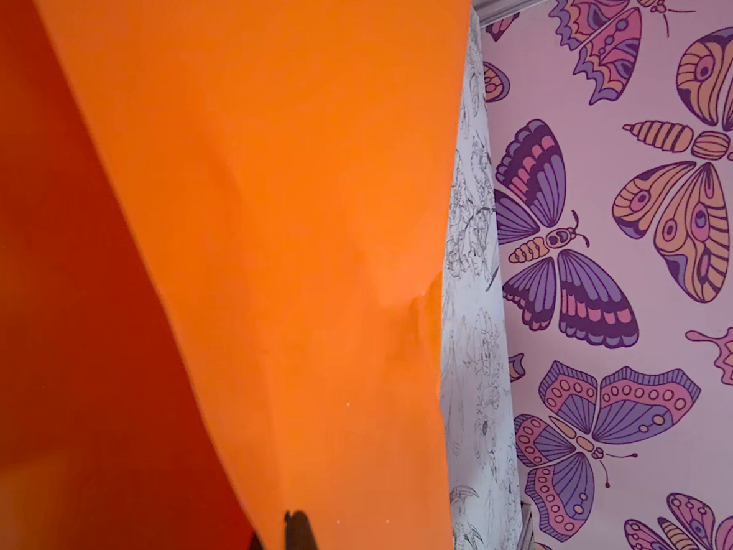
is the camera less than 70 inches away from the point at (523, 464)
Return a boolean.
True
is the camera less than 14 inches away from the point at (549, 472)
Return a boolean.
False
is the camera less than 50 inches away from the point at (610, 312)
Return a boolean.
True
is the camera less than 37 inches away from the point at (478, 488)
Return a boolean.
True
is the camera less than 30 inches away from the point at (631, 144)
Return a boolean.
True
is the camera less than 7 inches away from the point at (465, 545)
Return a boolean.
False
